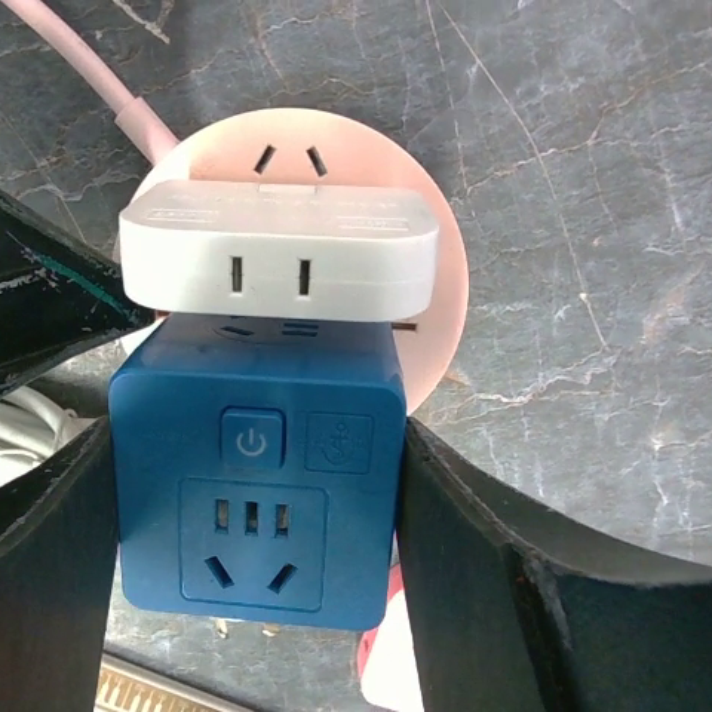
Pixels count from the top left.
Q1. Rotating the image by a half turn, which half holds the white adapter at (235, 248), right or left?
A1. right

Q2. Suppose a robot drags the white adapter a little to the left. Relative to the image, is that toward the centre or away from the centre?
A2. away from the centre

